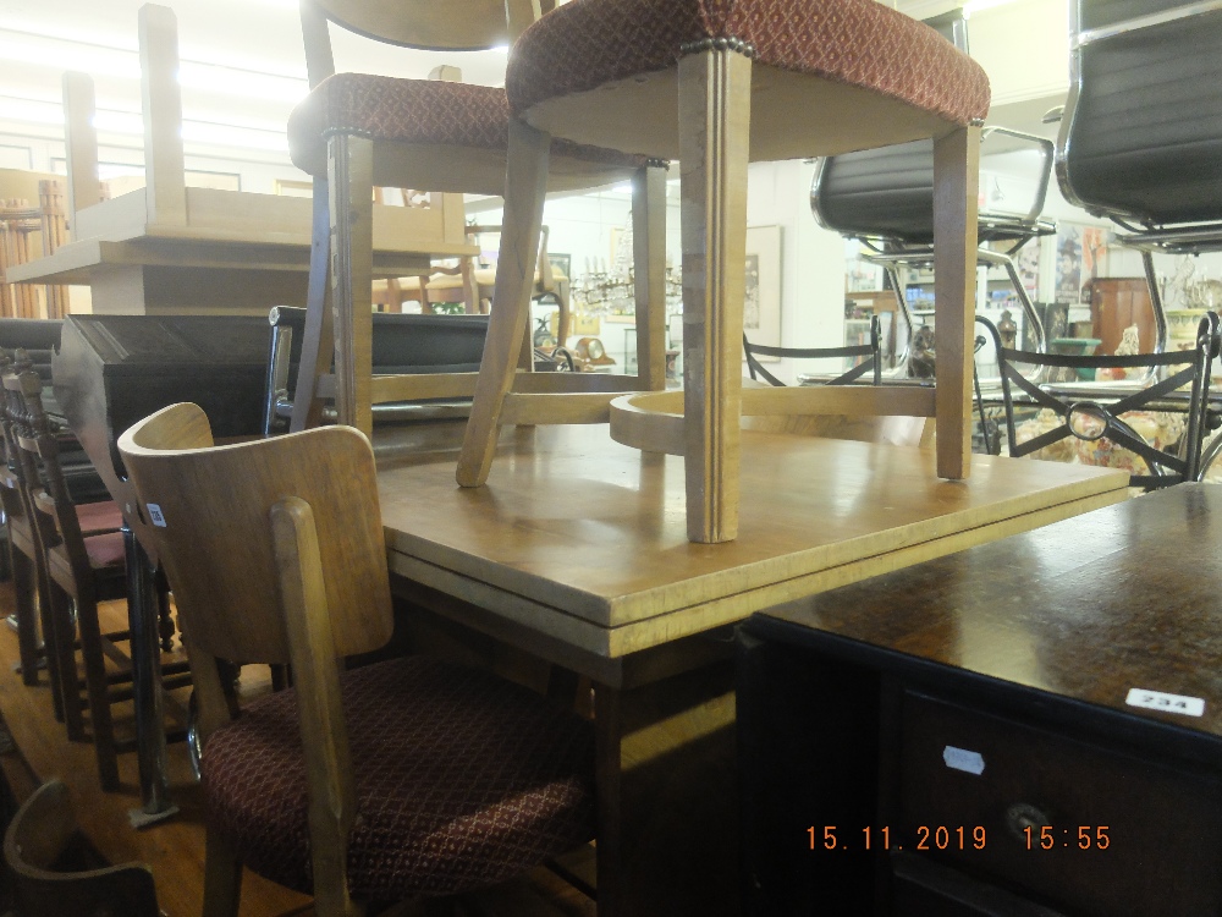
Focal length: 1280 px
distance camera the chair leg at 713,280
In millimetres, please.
1134

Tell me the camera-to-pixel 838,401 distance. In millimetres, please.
1507

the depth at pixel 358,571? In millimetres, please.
1098

